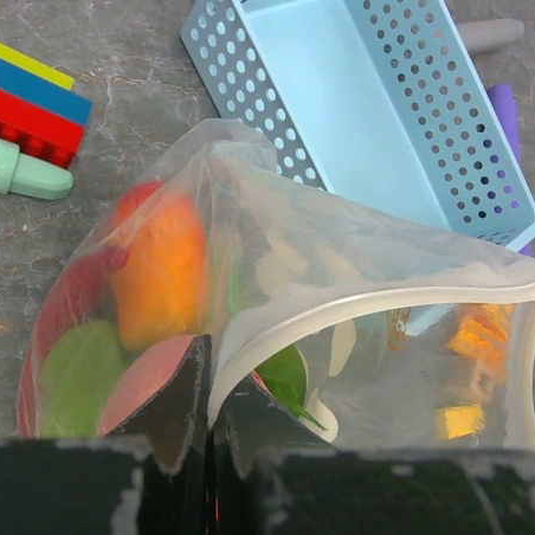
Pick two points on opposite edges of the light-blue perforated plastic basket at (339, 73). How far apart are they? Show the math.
True span ≈ 27.9 cm
Edges: (183, 41), (502, 132)
Apparent span = √((502 − 183)² + (132 − 41)²) = 332 px
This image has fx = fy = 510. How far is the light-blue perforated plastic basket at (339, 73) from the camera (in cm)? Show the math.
Depth = focal length × true span / apparent span = 510 × 27.9 / 332 = 42.9 cm
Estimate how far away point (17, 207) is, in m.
0.326
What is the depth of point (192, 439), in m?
0.080
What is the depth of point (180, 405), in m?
0.095
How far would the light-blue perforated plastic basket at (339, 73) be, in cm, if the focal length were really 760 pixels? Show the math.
Depth = focal length × true span / apparent span = 760 × 27.9 / 332 = 63.9 cm
